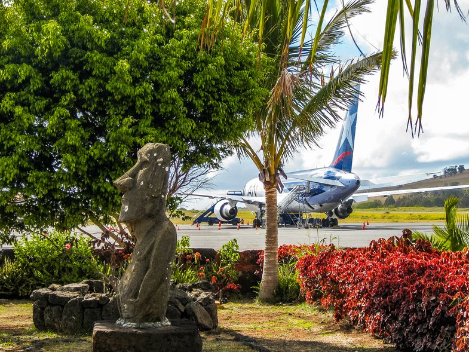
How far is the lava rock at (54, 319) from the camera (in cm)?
836.7
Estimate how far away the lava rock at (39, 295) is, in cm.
857.8
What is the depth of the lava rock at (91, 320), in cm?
816.4
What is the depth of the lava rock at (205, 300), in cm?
889.1
